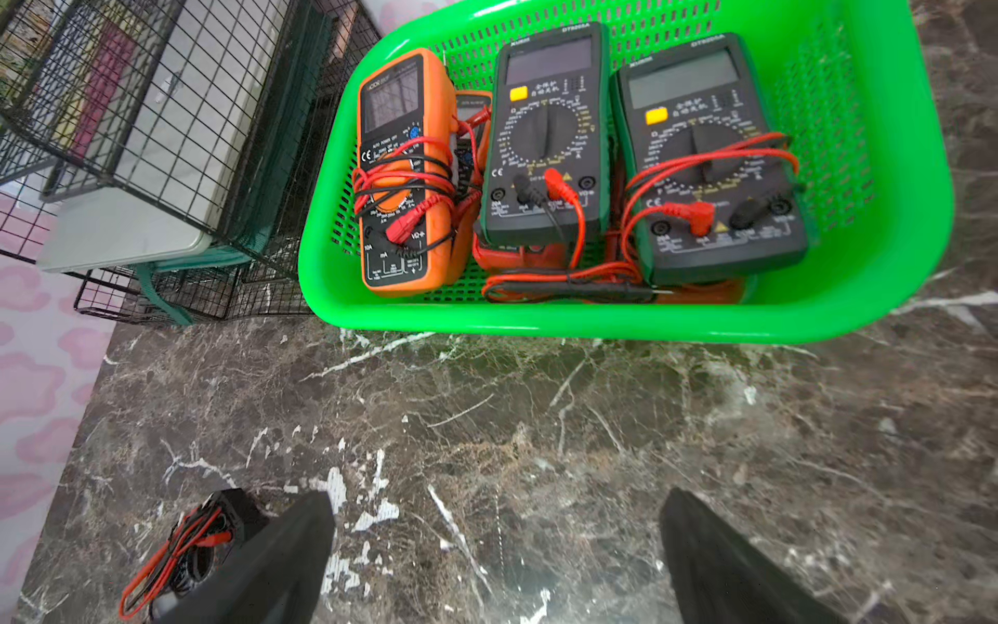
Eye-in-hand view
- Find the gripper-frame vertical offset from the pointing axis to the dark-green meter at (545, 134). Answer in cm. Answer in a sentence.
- The gripper should go 8.3 centimeters up.
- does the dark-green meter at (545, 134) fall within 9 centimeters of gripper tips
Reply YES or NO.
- NO
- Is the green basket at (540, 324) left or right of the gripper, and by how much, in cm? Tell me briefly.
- About 2.4 centimeters to the right.
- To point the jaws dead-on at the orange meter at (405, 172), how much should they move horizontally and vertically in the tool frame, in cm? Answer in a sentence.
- Go 6.5 centimeters to the left and 6.1 centimeters up.
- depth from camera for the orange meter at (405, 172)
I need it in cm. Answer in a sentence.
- It's 24.6 centimeters away.
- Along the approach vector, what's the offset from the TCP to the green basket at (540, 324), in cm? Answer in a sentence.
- That'd be 10.9 centimeters.
